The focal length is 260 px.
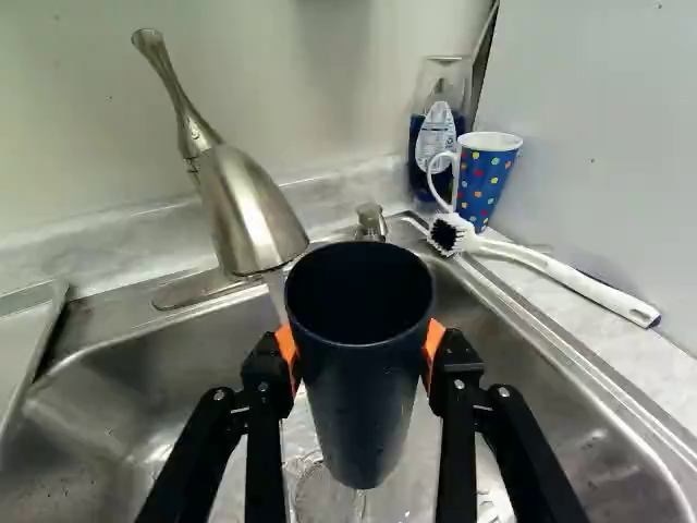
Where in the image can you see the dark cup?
(365,402)

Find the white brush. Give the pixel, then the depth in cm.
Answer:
(566,283), 35.0 cm

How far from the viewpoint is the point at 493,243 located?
400 millimetres

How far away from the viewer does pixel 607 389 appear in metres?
0.255

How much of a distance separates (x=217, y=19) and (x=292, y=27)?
89mm

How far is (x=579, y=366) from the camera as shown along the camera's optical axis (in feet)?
0.897

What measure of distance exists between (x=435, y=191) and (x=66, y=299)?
1.885 ft

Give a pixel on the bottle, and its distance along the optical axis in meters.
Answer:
[426,141], 0.431 meters

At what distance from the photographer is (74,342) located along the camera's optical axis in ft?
1.018

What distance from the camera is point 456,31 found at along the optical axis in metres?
0.414

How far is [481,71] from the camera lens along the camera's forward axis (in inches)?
17.33

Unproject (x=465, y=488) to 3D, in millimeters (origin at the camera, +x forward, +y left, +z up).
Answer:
(84, -34, -71)

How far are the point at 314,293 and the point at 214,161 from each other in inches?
4.18

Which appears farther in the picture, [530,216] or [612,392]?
[530,216]

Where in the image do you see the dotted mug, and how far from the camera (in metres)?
[484, 180], 0.386 metres

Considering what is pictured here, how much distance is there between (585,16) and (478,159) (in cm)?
17.9

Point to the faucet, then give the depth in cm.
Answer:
[246,213], 14.3 cm

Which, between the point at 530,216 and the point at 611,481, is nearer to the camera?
the point at 611,481

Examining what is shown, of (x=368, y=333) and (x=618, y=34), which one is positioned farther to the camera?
(x=618, y=34)

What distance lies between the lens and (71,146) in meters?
0.307

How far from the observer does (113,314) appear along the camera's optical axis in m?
0.345

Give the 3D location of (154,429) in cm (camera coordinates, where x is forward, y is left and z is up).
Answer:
(38.0, 30.4, -23.4)
